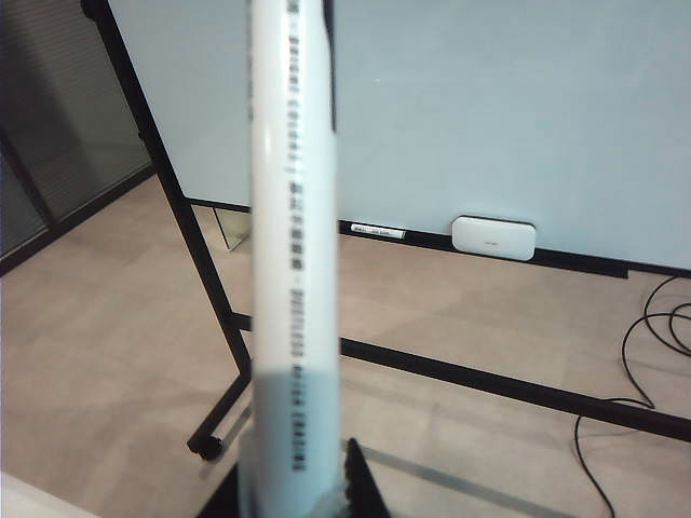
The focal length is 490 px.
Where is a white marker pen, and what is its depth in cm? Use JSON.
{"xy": [296, 464], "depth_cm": 7.6}
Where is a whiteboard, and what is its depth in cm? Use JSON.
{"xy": [538, 112], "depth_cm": 66.8}
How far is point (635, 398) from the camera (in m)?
1.31
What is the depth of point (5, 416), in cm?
160.6
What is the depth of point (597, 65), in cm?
60.4
